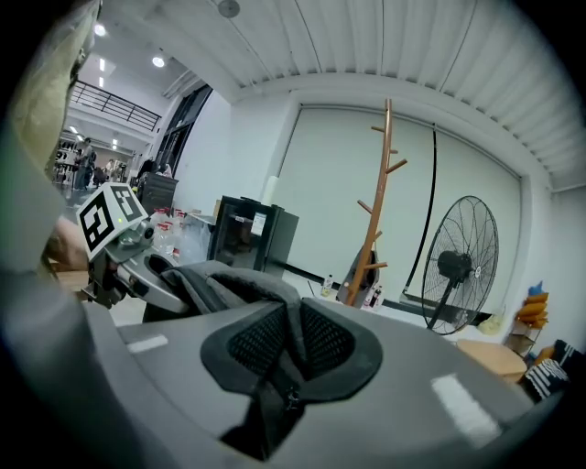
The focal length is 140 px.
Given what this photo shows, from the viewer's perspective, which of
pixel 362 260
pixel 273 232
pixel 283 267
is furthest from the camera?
pixel 283 267

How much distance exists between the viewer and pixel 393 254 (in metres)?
1.19

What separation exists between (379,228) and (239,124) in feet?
8.16

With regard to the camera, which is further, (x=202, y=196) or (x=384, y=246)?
(x=202, y=196)

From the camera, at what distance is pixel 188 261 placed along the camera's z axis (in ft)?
3.89

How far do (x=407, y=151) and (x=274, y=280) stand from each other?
1856 mm

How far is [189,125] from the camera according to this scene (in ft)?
10.00

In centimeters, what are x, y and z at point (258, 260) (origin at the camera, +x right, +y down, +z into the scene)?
(-18.5, 15.2, 68.7)

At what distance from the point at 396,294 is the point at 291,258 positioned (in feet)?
3.92

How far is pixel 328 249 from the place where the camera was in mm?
1433

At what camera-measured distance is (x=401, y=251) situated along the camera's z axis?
1.16m

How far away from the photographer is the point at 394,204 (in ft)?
3.94

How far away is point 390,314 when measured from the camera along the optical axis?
42.91 inches

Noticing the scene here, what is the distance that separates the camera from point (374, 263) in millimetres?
501

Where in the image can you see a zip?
(292, 398)

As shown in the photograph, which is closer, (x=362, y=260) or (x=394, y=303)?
(x=362, y=260)

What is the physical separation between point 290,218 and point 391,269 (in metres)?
1.13

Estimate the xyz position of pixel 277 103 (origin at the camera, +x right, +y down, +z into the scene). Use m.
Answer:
(-0.242, -1.829, 1.571)
